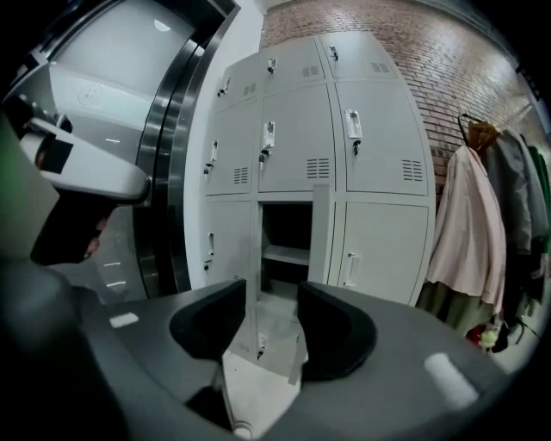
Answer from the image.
closer one? pixel (187,129) / pixel (333,201)
Options: pixel (187,129) | pixel (333,201)
Answer: pixel (333,201)
Measure pixel (221,243) to pixel (206,237), straight line.
Options: 63 millimeters | 187 millimeters | 109 millimeters | 37 millimeters
Answer: 109 millimeters
Give the depth of pixel (206,237) relative to the camera.
Options: 579 millimeters | 2127 millimeters | 1110 millimeters
Answer: 579 millimeters
